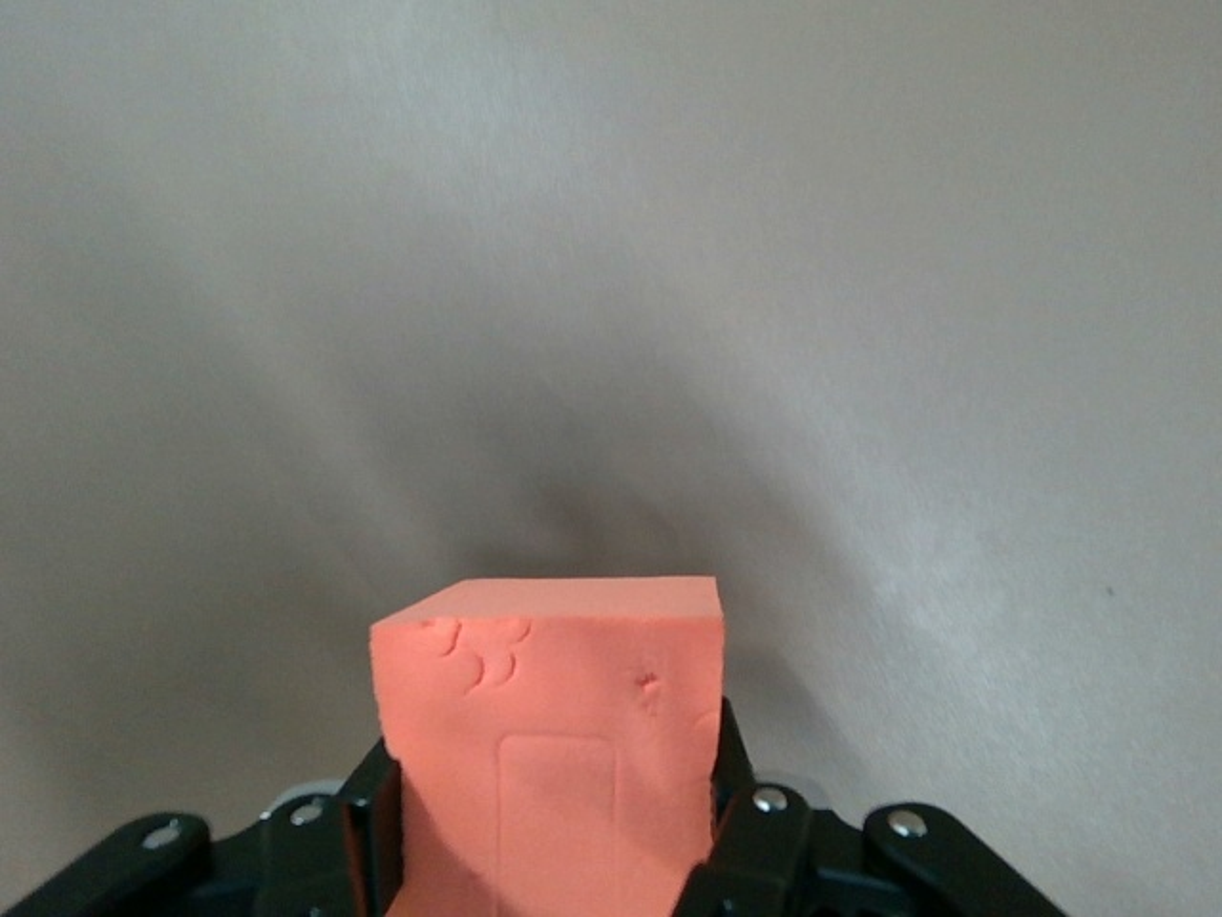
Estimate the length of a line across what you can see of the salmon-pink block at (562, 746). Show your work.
Real size ~ 5.8 cm
Edge pixels: (388, 746), (715, 746)
Size in pixels = 715 - 388 = 327 px
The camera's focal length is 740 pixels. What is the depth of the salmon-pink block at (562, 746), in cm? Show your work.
Depth = focal length * real size / size in pixels = 740 * 5.8 / 327 = 13.1 cm
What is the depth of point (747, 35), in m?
0.23
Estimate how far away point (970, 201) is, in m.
0.21
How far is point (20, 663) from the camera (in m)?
0.26
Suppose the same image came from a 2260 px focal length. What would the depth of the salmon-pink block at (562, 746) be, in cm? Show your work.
Depth = focal length * real size / size in pixels = 2260 * 5.8 / 327 = 40.1 cm
